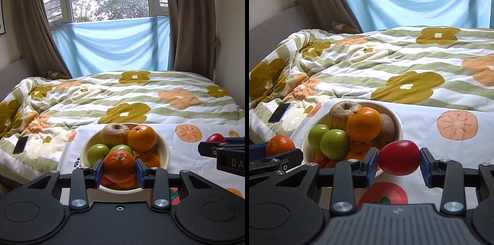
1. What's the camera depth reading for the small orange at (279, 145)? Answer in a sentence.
Along the camera's viewing axis, the small orange at (279, 145) is 189 mm out.
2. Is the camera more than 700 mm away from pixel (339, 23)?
Yes.
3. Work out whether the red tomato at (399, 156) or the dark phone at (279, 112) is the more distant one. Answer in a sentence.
Given the red tomato at (399, 156) and the dark phone at (279, 112), the farther one from the lens is the dark phone.
